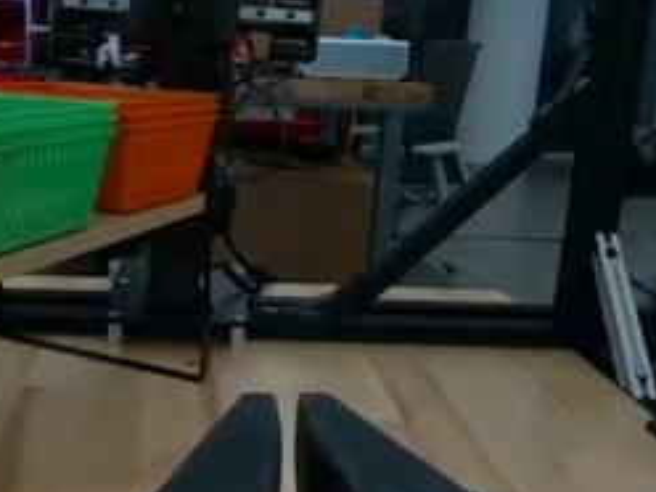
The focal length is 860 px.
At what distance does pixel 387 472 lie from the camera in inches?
3.20

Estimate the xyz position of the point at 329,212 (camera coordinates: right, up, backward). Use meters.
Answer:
(-0.004, 0.097, -2.618)

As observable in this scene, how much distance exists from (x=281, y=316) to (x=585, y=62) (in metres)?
0.34

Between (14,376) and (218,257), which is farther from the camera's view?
(218,257)

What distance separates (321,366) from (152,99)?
275mm

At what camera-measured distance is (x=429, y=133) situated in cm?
401.2

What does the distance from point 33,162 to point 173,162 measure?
0.514 feet

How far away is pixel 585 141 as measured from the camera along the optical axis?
77.7 cm

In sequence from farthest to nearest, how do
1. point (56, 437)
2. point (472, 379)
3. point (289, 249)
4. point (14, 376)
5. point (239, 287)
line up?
point (289, 249) → point (239, 287) → point (472, 379) → point (14, 376) → point (56, 437)

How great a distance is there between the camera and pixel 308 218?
2616mm

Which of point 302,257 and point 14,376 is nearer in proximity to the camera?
point 14,376

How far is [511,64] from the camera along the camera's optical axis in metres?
5.01

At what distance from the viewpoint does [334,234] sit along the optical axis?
8.648ft

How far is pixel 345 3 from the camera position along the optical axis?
2.72 m

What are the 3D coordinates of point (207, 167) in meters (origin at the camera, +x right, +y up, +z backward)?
(-0.096, 0.061, -0.671)

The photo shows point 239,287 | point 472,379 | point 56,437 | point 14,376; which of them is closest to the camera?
point 56,437

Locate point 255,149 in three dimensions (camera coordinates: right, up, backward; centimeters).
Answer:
(-23.9, 30.5, -274.2)

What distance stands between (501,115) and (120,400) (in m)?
4.64

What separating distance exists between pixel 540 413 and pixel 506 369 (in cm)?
9.3

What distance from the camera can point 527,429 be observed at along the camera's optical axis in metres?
0.63

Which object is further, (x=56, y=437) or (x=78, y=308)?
(x=78, y=308)

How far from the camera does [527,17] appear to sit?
195.84 inches

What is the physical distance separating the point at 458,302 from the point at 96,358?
0.37m
